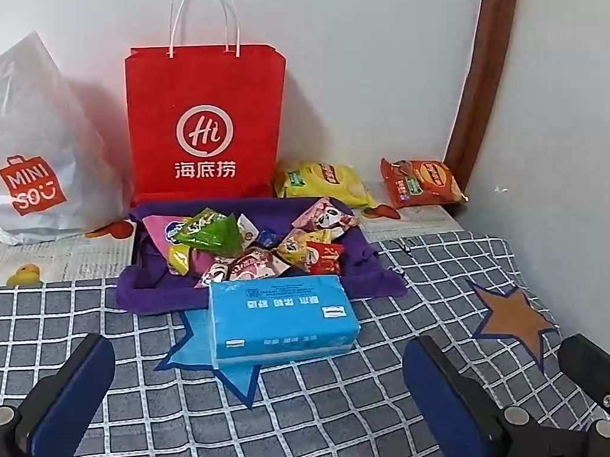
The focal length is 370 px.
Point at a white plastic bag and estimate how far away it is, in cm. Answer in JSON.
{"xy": [25, 155], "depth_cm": 43.0}
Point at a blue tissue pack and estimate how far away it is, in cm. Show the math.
Location: (279, 316)
Opposite edges: (210, 325), (354, 315)
Size in the image = sqrt((354 - 210)^2 + (325 - 315)^2) = 144 px
Real size: about 15.5 cm
Distance from the camera = focal length * real size / size in the image = 370 * 15.5 / 144 = 39.8 cm
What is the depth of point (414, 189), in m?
0.695
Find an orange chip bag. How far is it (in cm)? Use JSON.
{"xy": [423, 182], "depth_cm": 70.6}
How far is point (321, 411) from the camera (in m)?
0.345
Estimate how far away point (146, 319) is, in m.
0.426
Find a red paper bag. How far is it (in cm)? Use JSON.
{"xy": [205, 125], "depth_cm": 52.5}
